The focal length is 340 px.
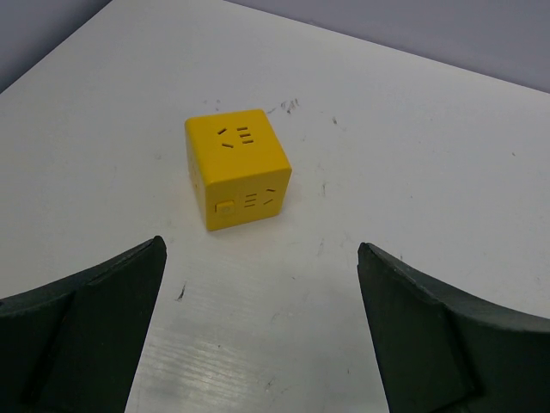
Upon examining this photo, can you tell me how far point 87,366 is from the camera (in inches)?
3.51

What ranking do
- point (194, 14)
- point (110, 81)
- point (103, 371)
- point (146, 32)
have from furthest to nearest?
point (194, 14)
point (146, 32)
point (110, 81)
point (103, 371)

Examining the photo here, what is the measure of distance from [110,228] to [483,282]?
28.7cm

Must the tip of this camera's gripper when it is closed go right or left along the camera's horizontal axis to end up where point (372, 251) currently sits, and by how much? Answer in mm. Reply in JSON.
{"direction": "right", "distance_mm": 44}

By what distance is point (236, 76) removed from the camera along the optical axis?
359 millimetres

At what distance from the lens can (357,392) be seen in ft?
0.673

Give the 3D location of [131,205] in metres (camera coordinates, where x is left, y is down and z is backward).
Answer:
(0.108, -0.003, -0.253)

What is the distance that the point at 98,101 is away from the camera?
0.308 meters

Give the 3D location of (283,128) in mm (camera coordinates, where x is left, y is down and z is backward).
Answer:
(-9, -77, -325)

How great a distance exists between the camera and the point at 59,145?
27.4 centimetres

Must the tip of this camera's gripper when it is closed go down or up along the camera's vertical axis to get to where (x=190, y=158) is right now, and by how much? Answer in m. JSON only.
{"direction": "up", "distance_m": 0.053}

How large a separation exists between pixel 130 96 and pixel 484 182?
0.351 meters

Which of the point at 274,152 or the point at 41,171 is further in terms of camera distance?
the point at 41,171

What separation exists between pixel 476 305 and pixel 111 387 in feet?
0.349

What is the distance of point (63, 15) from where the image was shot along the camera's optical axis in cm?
35.9

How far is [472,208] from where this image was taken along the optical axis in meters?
0.304

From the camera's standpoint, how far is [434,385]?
0.258 ft

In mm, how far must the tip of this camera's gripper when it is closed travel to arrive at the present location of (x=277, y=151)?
94

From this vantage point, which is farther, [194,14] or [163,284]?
[194,14]

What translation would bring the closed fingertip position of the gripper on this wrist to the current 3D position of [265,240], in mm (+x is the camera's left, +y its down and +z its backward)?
(0, 6, -105)

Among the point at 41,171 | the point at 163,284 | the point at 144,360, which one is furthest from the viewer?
the point at 41,171

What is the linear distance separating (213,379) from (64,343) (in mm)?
137

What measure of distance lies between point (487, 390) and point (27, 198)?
0.945ft

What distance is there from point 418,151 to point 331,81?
0.126m

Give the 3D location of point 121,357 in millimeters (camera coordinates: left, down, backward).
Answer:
(50, 48, -109)

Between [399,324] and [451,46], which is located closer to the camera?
[399,324]

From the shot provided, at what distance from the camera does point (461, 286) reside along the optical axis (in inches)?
10.11
